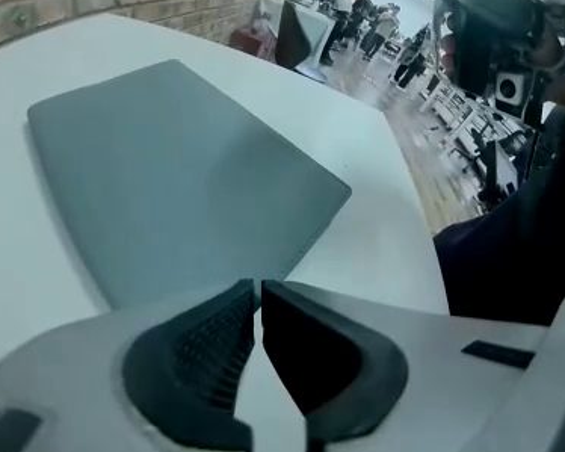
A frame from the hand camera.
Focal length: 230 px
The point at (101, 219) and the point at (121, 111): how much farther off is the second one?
Approx. 1.7 inches.
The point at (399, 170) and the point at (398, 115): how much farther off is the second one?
Approx. 97.0 inches.
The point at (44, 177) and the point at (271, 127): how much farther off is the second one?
Approx. 4.5 inches.
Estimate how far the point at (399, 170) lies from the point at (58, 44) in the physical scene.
Approx. 20.1 inches.
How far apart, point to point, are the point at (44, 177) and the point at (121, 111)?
Approx. 3.4 inches.
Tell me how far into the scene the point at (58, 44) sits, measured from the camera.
Approx. 6.3 inches.
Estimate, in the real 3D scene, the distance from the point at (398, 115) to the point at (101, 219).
Approx. 136.6 inches.
